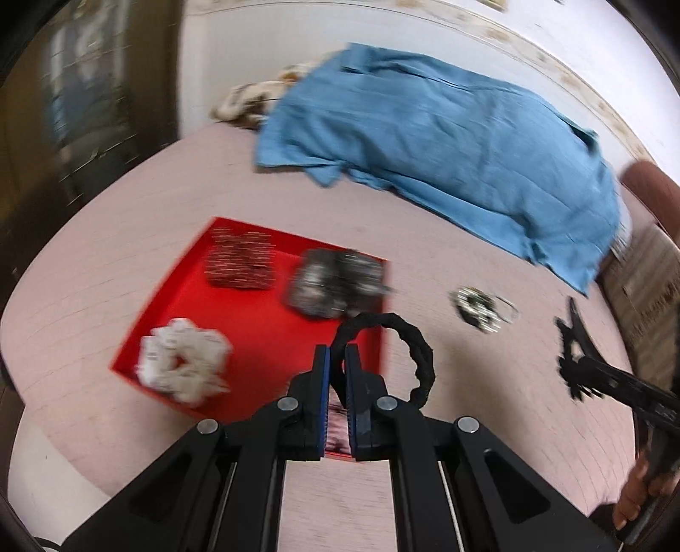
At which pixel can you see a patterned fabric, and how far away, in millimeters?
(255, 96), 539 millimeters

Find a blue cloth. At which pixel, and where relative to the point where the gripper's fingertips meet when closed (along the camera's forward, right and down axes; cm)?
[446,140], offset (32.4, 22.9, -33.7)

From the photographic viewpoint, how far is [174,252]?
0.301m

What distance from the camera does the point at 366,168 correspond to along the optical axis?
544mm

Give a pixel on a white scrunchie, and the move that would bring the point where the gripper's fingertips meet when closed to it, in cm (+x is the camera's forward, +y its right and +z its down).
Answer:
[183,365], offset (5.2, -12.8, 3.2)

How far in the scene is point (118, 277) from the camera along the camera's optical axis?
250 mm

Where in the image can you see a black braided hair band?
(410, 340)

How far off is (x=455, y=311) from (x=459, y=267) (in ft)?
0.344

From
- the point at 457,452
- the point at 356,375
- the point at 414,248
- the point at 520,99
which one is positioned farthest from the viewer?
the point at 520,99

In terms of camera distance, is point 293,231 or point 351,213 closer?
point 293,231

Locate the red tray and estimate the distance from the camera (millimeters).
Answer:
(200, 285), 270 millimeters

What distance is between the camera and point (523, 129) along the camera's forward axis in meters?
0.409

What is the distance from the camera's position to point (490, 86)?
49.5 centimetres

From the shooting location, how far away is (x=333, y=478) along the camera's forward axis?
17.5cm

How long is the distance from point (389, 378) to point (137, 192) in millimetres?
541

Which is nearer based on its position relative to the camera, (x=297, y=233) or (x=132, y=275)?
(x=132, y=275)

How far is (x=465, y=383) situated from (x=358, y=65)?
2.669ft

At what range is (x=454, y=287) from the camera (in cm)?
37.0

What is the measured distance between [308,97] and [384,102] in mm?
180

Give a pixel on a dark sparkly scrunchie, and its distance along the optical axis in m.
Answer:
(336,283), 0.271 m

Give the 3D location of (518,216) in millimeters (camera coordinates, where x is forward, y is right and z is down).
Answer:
(498, 429, -163)

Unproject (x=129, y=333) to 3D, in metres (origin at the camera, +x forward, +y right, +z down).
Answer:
(0.176, -0.186, 0.044)

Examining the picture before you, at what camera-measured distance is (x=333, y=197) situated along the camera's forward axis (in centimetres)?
46.4
